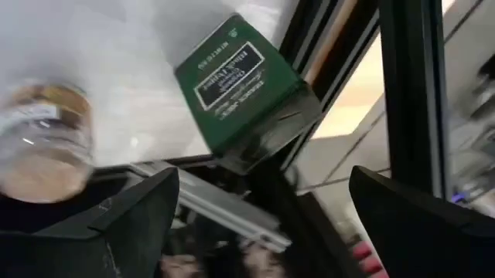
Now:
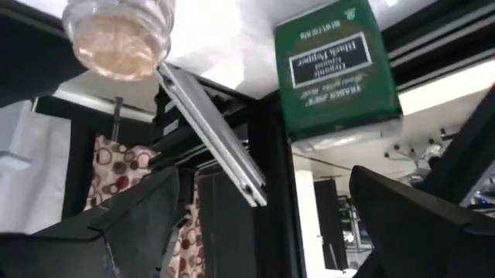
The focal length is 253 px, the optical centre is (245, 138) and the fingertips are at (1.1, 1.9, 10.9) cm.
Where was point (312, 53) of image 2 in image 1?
[212, 76]
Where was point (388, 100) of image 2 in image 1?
[290, 78]
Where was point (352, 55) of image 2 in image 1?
[246, 61]
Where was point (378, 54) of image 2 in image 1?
[267, 49]
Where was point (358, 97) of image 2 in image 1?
[263, 89]
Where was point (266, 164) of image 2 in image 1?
[271, 203]
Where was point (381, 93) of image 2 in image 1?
[282, 76]
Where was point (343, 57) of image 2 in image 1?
[240, 66]
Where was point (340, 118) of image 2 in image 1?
[254, 114]
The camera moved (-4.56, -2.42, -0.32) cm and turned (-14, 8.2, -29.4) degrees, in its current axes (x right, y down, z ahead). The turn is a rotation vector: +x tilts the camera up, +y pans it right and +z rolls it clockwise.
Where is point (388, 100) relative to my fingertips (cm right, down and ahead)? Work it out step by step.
Same point in image 1: (290, 78)
Lens distortion: small
With the camera's turn undone = (290, 78) rotated by (14, -8.2, 29.4) degrees = (298, 36)
Parallax in x = 298 − 388 = -90 px
Pixels from centre = 298 − 245 = 53 px
Depth = (focal length × move right − pixels from centre × move ahead) / parallax = (253 × (-4.56) − 53 × (-0.32)) / (-90) = (-1153.68 − (-16.96)) / (-90) = -1136.72 / (-90) = 12.6 cm
Right of the camera = (x − centre x) × depth / focal length = (388 − 245) × 12.6 / 253 = 7.1 cm
Down from the camera = (y − centre y) × depth / focal length = (100 − 138) × 12.6 / 253 = -1.9 cm
Offset = (right, down, depth) − fingertips = (7.1, -1.9, 12.6) − (1.1, 1.9, 10.9) = (6.0, -3.8, 1.7) cm
If I closed now, would that point be between the fingertips? no
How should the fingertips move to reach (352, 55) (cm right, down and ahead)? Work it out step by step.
Same point in image 1: (246, 61)
Lens distortion: small
With the camera's turn undone = (246, 61) rotated by (14, -8.2, 29.4) degrees = (268, -8)
Parallax in x = 268 − 352 = -84 px
Pixels from centre = 268 − 245 = 23 px
Depth = (focal length × move right − pixels from centre × move ahead) / parallax = (253 × (-4.56) − 23 × (-0.32)) / (-84) = (-1153.68 − (-7.36)) / (-84) = -1146.32 / (-84) = 13.6 cm
Right of the camera = (x − centre x) × depth / focal length = (352 − 245) × 13.6 / 253 = 5.8 cm
Down from the camera = (y − centre y) × depth / focal length = (55 − 138) × 13.6 / 253 = -4.5 cm
Offset = (right, down, depth) − fingertips = (5.8, -4.5, 13.6) − (1.1, 1.9, 10.9) = (4.7, -6.4, 2.7) cm
If I closed now, would that point be between the fingertips? no
